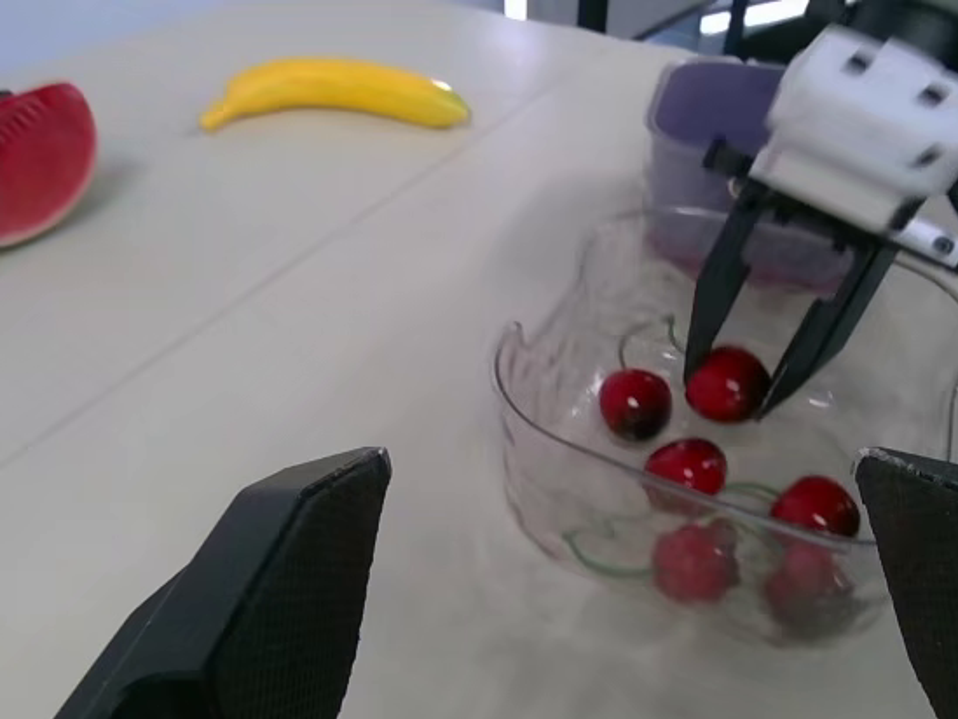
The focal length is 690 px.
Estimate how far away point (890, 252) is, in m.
0.218
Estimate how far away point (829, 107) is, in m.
0.163
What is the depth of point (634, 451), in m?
0.283
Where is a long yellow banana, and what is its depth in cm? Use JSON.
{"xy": [288, 82], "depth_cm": 50.0}
